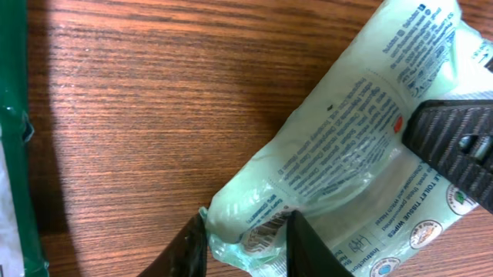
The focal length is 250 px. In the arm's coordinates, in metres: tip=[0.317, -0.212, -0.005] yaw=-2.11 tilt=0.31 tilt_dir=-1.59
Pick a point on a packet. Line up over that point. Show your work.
Packet: pixel (336, 170)
Where the gripper would land: (244, 227)
Gap right in the image ~ 0.027 m
Gap up in the image ~ 0.027 m
Image right, in the arm's axes = (cos(yaw), sin(yaw)) = (cos(-2.11), sin(-2.11)) = (-0.513, -0.858)
Image up, in the arm's axes = (-sin(yaw), cos(yaw)) = (0.858, -0.513)
Move = gap right * image right + gap up * image up = 0.027 * (-0.513, -0.858) + 0.027 * (0.858, -0.513) = (0.009, -0.037) m
Goal = tip + move = (0.317, -0.212) + (0.009, -0.037) = (0.326, -0.249) m
Distance to move = sqrt(0.009**2 + (-0.037)**2) = 0.038 m
Lined up before the move (within 0.02 m)? 0.038 >= 0.02, so no
